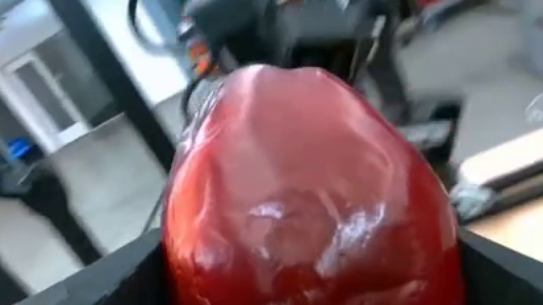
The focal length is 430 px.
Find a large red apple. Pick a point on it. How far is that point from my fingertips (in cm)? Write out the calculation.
Where the fingertips would meet: pixel (303, 243), depth ~ 10.9 cm
Large red apple: pixel (317, 292), depth ~ 7.4 cm
Ahead = object depth - fingertip depth = 7.4 - 10.9 = -3.5 cm
Right of the fingertips ~ -0.1 cm
Down from the fingertips ~ 0.3 cm
Total distance = sqrt(ahead**2 + right**2 + down**2) = sqrt((-3.5)**2 + (-0.1)**2 + 0.3**2) = 3.5 cm
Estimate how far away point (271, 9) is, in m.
0.296
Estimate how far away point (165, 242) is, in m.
0.090
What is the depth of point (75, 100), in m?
5.183
